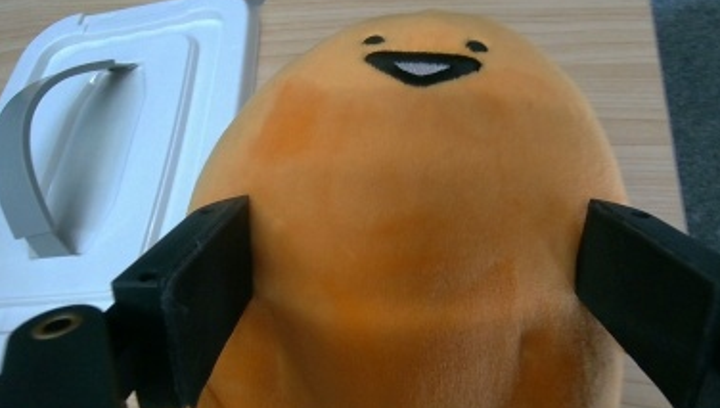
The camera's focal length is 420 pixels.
<question>Find the distance between pixel (533, 384) and the camera. Measure in mm.</question>
<answer>92 millimetres</answer>
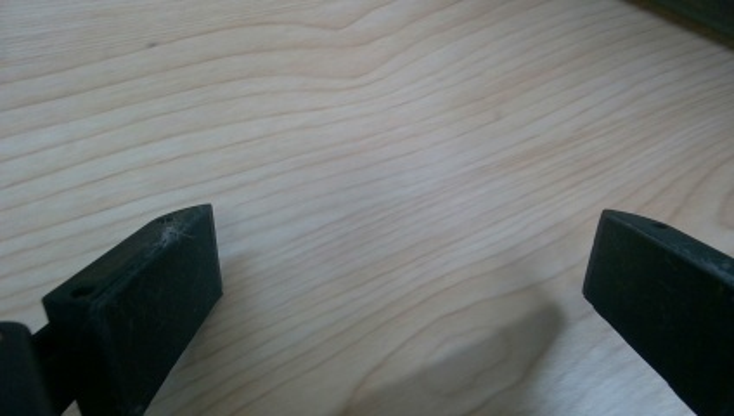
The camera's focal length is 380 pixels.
<question>Find the distance between pixel (373, 96) and the camera. Measure in mm.</question>
<answer>129 millimetres</answer>
